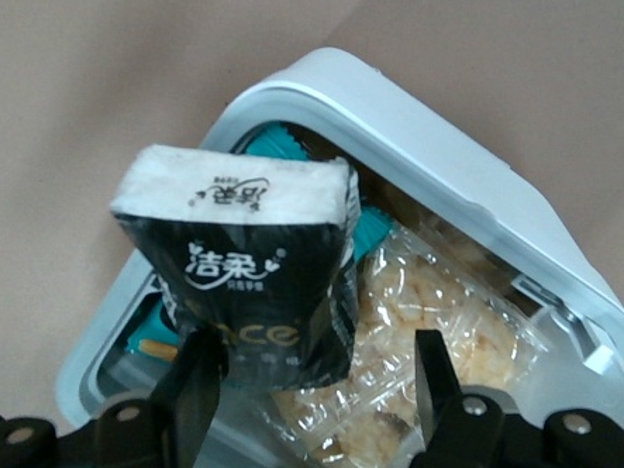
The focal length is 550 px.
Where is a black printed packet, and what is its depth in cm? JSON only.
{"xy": [242, 240], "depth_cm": 11.6}
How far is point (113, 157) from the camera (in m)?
0.28
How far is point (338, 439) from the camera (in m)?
0.19
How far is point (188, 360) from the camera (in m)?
0.14
